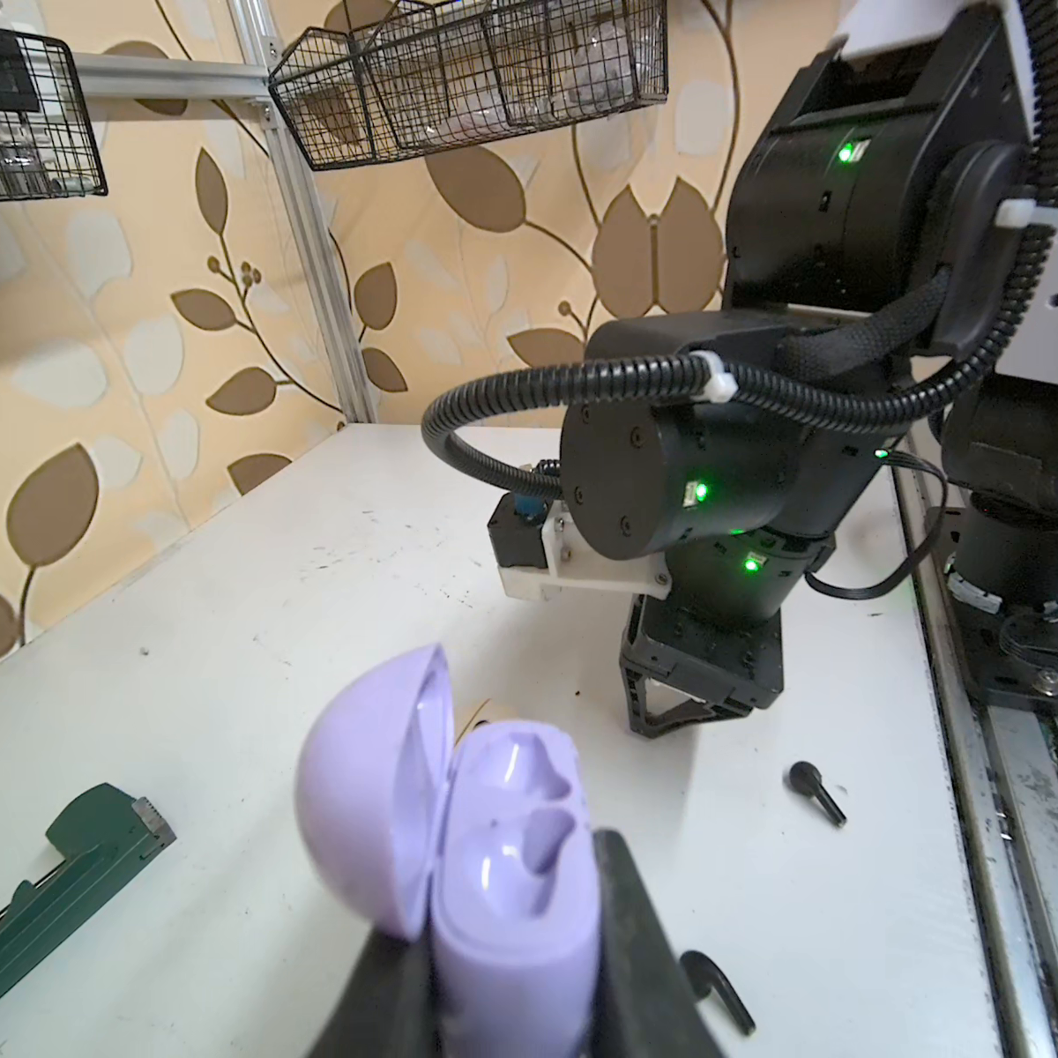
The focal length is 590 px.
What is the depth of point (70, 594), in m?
0.581
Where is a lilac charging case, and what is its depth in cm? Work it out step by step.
Location: (440, 835)
Opposite edges: (380, 929), (580, 784)
Size in pixels = √((580 − 380)² + (929 − 784)²) = 247 px
Real size ≈ 3.0 cm
Distance from the camera = focal length × real size ÷ size in pixels = 590 × 3.0 ÷ 247 = 7.2 cm
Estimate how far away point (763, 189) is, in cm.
21.2
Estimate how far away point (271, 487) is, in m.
0.727
